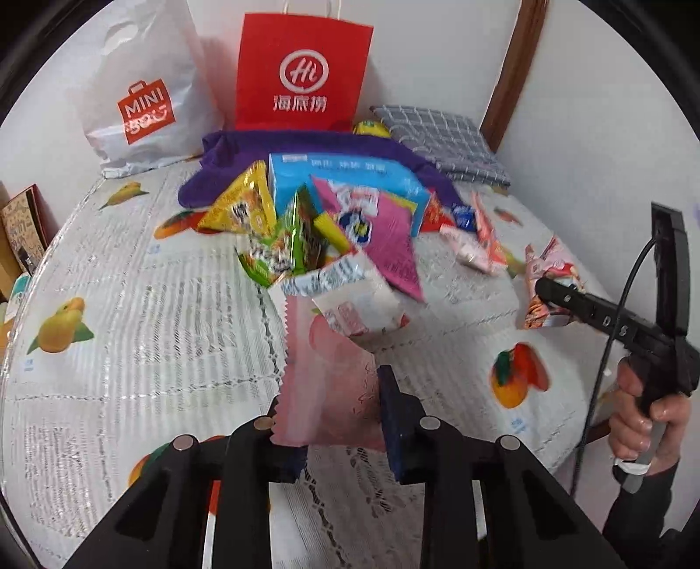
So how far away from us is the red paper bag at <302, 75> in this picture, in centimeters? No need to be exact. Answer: about 33 cm
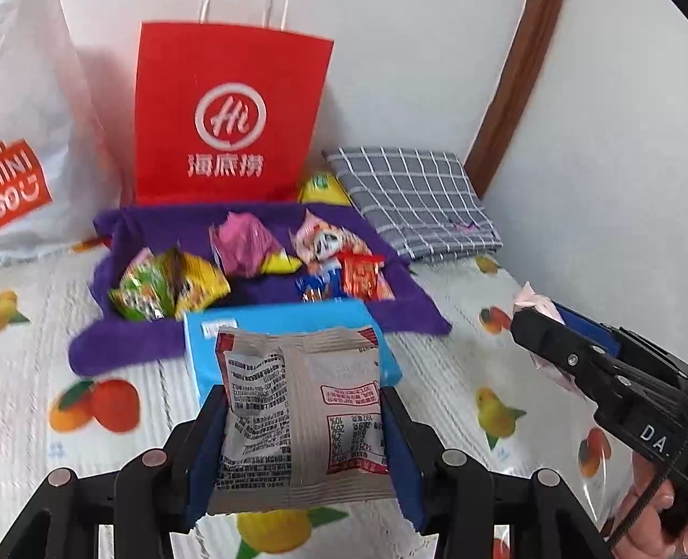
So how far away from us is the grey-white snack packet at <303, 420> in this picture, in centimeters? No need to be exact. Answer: about 10 cm
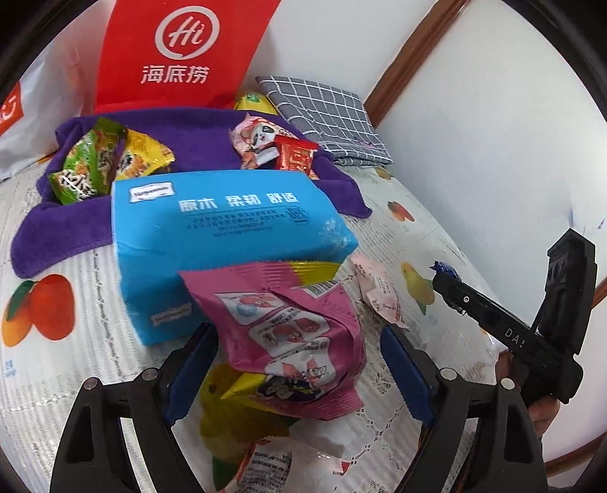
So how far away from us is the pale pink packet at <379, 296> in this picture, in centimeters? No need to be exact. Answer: about 20 cm
